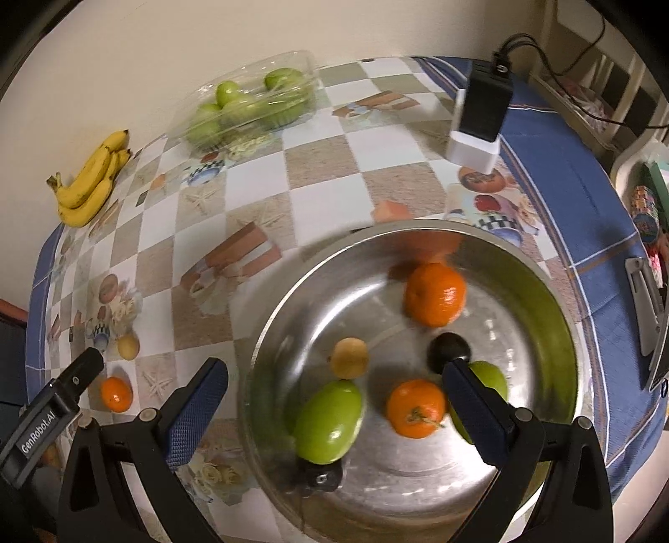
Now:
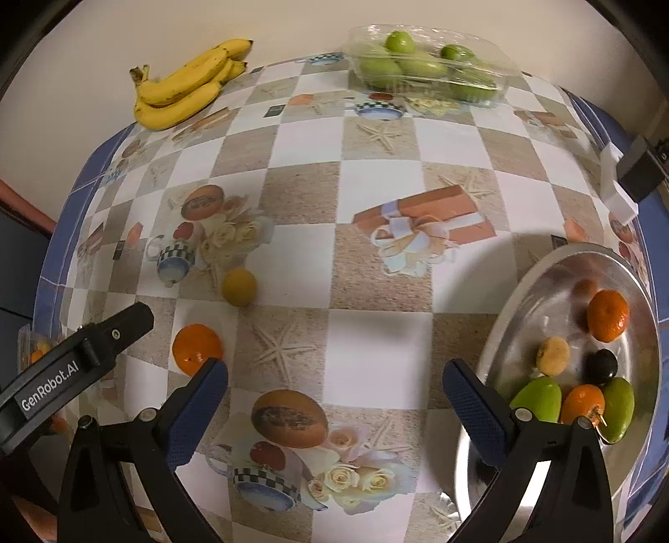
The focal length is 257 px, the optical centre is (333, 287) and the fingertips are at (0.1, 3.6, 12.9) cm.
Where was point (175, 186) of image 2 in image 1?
[93, 278]
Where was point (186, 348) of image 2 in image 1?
[108, 394]
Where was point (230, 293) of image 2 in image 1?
[124, 352]
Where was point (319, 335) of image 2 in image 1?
[173, 370]
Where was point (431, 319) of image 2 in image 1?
[233, 345]
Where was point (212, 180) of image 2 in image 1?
[111, 270]
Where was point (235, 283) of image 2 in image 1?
[126, 345]
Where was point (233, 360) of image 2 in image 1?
[138, 397]
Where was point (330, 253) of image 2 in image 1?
[170, 311]
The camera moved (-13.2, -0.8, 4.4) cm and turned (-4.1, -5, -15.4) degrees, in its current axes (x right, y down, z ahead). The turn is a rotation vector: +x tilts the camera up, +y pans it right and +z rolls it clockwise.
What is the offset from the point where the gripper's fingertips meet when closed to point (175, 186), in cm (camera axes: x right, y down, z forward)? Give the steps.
In image 1: (93, 278)
Lens distortion: too large to triangulate
Estimated depth ≈ 23.0 cm
Right of the camera ≈ -17.5 cm
Down from the camera ≈ -11.2 cm
Offset = (right, down, depth) - fingertips = (-17.5, -11.2, 23.0) - (0.1, 3.6, 12.9) = (-17.6, -14.8, 10.1) cm
Between the fingers? no
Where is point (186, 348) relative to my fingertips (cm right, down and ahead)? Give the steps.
In image 1: (108, 394)
Lens distortion: too large to triangulate
Estimated depth ≈ 14.5 cm
Right of the camera ≈ -9.6 cm
Down from the camera ≈ 4.0 cm
Offset = (right, down, depth) - fingertips = (-9.6, 4.0, 14.5) - (0.1, 3.6, 12.9) = (-9.7, 0.4, 1.6) cm
Between the fingers? no
